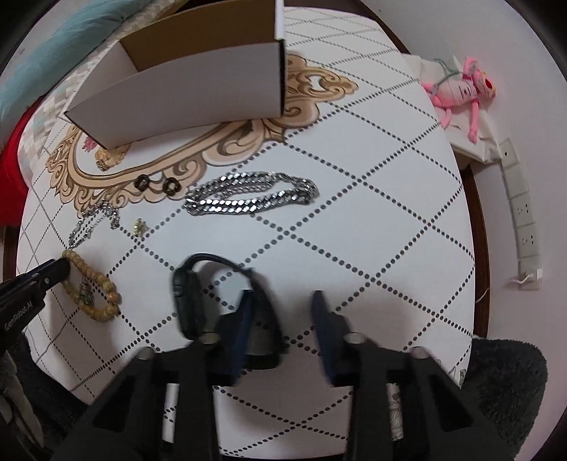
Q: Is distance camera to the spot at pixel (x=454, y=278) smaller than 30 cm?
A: Yes
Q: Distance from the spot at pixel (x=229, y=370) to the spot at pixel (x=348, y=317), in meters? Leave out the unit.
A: 0.085
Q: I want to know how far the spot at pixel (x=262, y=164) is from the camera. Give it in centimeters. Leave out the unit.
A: 14.3
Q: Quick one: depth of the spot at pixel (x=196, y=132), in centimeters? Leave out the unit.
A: 15.0
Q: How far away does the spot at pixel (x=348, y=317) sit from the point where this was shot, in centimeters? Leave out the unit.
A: 12.6
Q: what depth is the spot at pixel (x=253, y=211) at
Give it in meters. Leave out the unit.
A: 0.137
